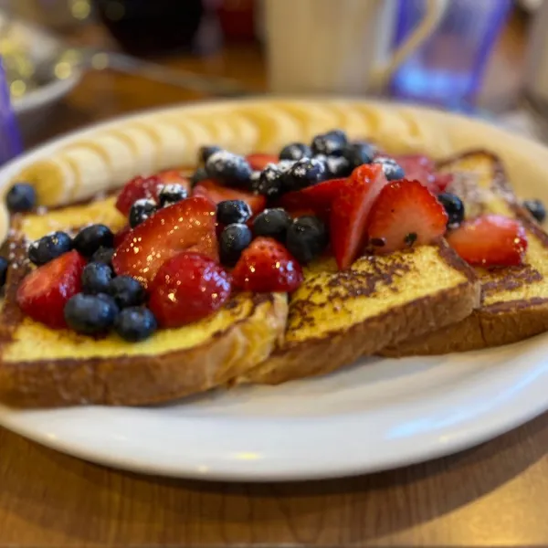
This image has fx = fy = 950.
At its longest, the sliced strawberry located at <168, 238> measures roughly 4.1 centimetres.
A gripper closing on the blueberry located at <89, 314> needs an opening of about 1.6 centimetres.
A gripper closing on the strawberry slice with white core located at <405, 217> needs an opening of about 2.8 centimetres.
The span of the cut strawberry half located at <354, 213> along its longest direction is 3.9 centimetres.
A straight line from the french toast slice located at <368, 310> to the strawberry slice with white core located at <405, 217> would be 4.0 centimetres long.
